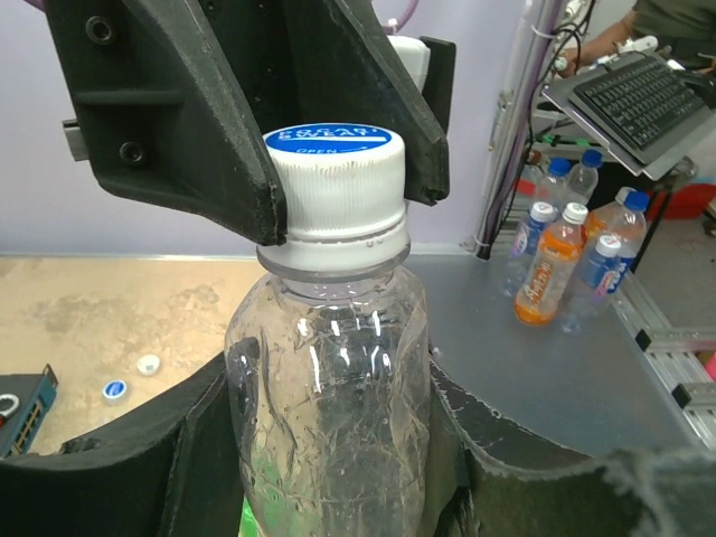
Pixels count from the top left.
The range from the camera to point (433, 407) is 9cm.
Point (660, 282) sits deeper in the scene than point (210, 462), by 222cm.
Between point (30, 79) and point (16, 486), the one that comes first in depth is point (16, 486).
